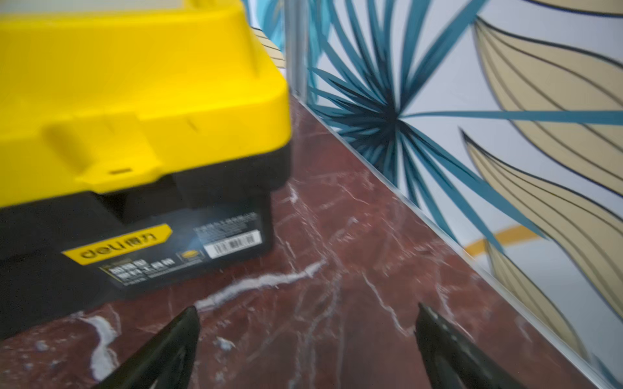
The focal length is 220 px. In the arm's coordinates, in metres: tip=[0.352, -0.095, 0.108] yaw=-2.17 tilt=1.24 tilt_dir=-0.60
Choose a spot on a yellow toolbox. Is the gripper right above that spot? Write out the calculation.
Yellow toolbox: pixel (146, 116)
Where the gripper would land: (304, 360)
Error right in the picture ≈ -0.063 m
Error up in the picture ≈ 0.044 m
Picture right, in the arm's axes = (cos(yaw), sin(yaw)) = (cos(-2.17), sin(-2.17)) = (-0.564, -0.826)
Picture up, in the arm's axes = (-sin(yaw), cos(yaw)) = (0.826, -0.564)
Move = error right × picture right + error up × picture up = -0.063 × (-0.564, -0.826) + 0.044 × (0.826, -0.564) = (0.072, 0.027) m
New position = tip + move = (0.352, -0.095) + (0.072, 0.027) = (0.424, -0.068) m
Length of the move = √(0.072² + 0.027²) = 0.077 m
Lined up (within 0.02 m)? 0.077 ≥ 0.02, so no
